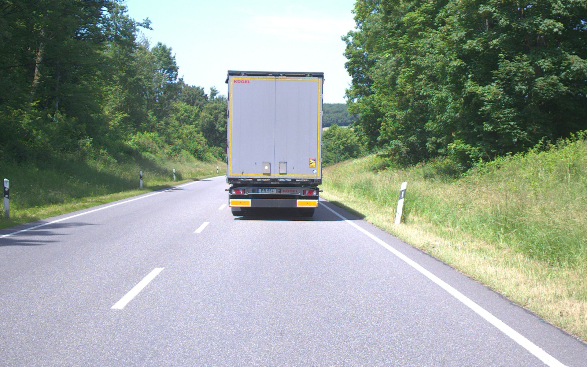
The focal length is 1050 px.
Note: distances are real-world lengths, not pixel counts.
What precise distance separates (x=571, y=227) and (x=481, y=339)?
6834 mm

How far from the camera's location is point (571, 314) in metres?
10.2

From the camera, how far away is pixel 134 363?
26.5ft

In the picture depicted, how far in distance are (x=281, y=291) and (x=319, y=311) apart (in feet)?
6.25

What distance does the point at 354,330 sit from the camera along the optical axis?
969 cm

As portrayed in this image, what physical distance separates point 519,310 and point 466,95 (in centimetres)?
3241

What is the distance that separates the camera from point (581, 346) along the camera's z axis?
8950 millimetres

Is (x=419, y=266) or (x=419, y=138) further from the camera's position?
(x=419, y=138)

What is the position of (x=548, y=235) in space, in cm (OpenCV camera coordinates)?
(416, 90, 1695)

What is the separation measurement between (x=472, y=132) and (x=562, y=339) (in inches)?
1240

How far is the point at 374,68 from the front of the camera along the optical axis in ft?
253

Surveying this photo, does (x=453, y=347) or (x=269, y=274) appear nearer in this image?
(x=453, y=347)

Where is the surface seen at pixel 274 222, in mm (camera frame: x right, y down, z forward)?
(-459, 1107, 27515)

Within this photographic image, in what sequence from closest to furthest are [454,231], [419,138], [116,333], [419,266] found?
[116,333], [419,266], [454,231], [419,138]

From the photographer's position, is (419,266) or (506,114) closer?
(419,266)

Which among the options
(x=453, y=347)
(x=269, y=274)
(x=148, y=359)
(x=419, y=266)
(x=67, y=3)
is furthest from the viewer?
(x=67, y=3)

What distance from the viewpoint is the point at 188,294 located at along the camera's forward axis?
40.2ft

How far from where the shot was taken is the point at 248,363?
808 centimetres

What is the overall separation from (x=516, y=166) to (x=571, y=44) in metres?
5.35

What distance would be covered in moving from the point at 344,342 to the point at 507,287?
4212 mm

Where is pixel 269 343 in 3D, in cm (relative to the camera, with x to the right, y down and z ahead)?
(-19, 139, 892)

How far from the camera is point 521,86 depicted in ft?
119

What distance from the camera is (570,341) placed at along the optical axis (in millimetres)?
9193
